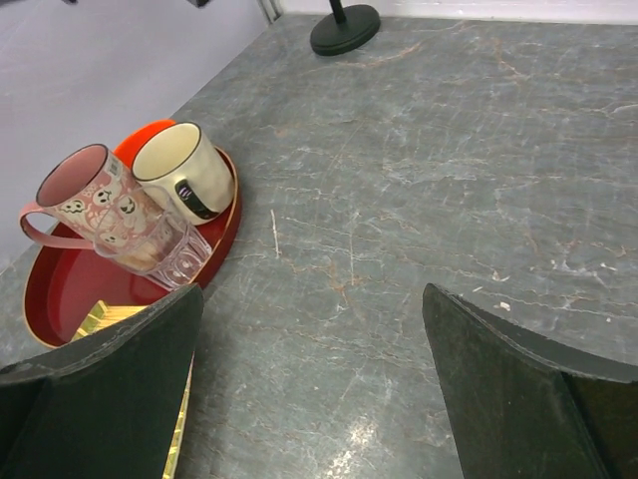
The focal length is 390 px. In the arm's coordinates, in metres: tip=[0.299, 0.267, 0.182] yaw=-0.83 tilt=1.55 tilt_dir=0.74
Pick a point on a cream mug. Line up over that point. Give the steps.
Cream mug: at (180, 162)
Going straight down, the gripper lands at: (395, 414)
Gap right in the image ≈ -0.186 m
Gap up in the image ≈ 0.259 m
Image right, in the arm's axes = (cos(yaw), sin(yaw)) = (cos(-0.83), sin(-0.83)) = (0.675, -0.738)
Image up, in the arm's axes = (-sin(yaw), cos(yaw)) = (0.738, 0.675)
Move = gap right × image right + gap up × image up = -0.186 × (0.675, -0.738) + 0.259 × (0.738, 0.675) = (0.066, 0.312) m
Goal = tip + move = (0.299, 0.267) + (0.066, 0.312) = (0.365, 0.579) m
Distance to move = √(0.066² + 0.312²) = 0.319 m
Lined up already (within 0.02 m)? 0.319 ≥ 0.02, so no
